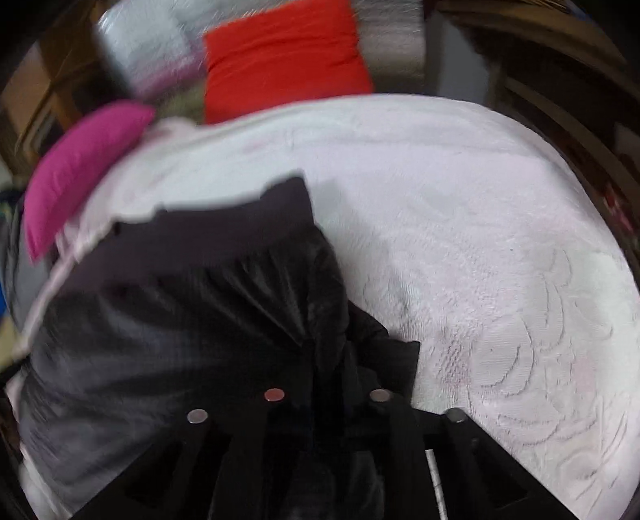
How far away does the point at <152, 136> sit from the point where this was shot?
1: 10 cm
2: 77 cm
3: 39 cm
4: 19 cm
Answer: 3
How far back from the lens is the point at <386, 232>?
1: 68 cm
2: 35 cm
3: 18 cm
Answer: 3
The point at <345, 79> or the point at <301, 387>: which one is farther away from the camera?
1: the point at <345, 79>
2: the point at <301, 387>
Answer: 1
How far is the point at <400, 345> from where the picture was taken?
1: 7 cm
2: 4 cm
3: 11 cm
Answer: 3
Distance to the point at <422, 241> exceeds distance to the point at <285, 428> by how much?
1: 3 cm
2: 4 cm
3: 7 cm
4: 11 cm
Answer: 4
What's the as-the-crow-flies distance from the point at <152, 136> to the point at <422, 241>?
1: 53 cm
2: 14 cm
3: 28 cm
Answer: 1
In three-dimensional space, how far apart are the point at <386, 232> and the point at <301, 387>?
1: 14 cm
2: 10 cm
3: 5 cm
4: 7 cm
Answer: 1
